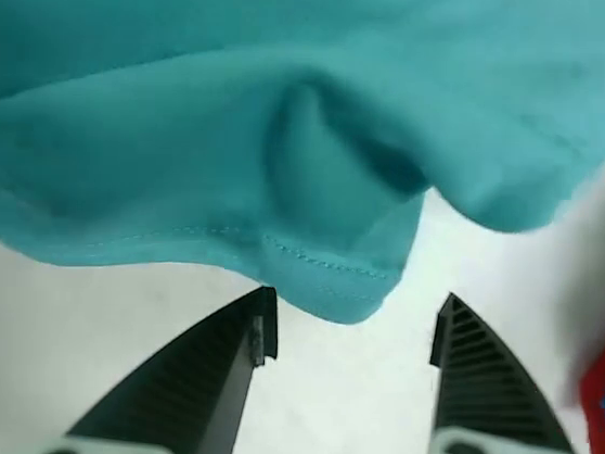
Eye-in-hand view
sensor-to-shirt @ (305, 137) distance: 12.1cm
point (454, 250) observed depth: 13.4cm
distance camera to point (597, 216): 12.6cm
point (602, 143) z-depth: 11.7cm
